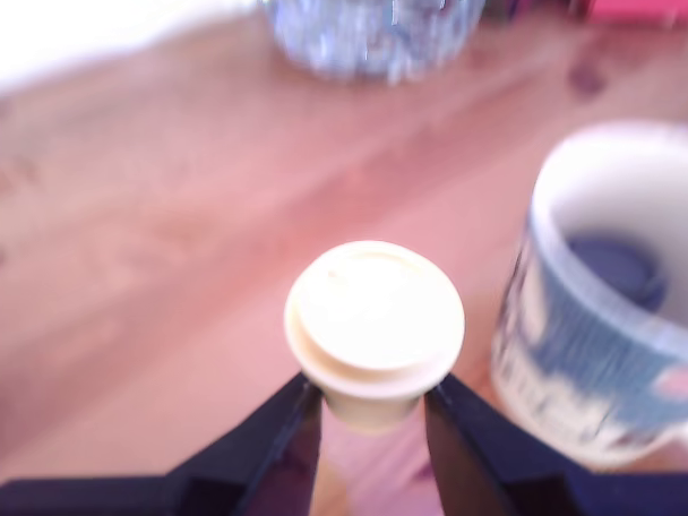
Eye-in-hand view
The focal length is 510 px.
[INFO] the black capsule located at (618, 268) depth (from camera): 177 millimeters
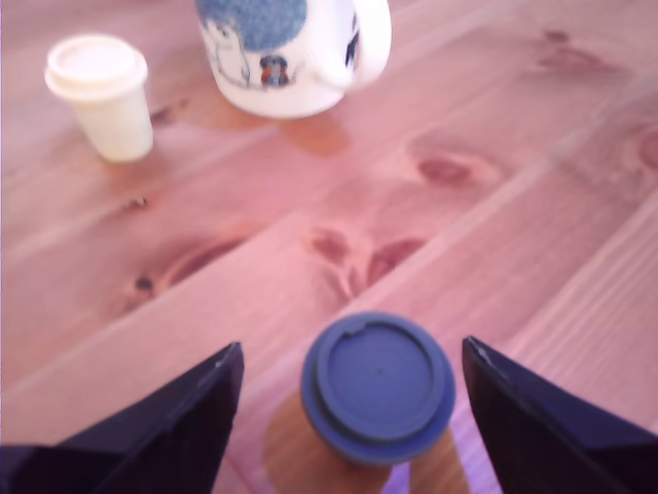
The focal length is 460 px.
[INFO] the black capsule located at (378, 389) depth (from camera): 105 millimeters
